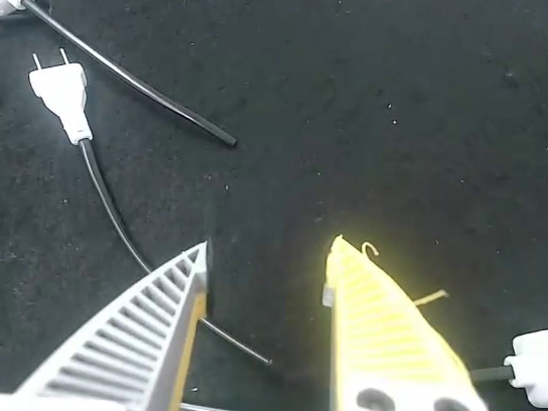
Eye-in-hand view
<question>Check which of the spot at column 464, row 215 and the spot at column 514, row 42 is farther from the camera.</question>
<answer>spot at column 514, row 42</answer>
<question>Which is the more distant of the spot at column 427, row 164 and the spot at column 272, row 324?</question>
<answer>spot at column 427, row 164</answer>
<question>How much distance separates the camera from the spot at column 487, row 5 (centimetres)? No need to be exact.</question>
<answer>29</answer>
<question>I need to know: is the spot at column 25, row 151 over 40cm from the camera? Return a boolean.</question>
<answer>False</answer>
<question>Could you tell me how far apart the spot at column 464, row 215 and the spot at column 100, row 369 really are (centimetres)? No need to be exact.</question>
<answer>19</answer>
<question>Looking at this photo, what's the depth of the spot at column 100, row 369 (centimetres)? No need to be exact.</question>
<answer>8</answer>
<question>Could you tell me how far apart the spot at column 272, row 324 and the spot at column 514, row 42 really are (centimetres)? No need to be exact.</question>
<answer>23</answer>
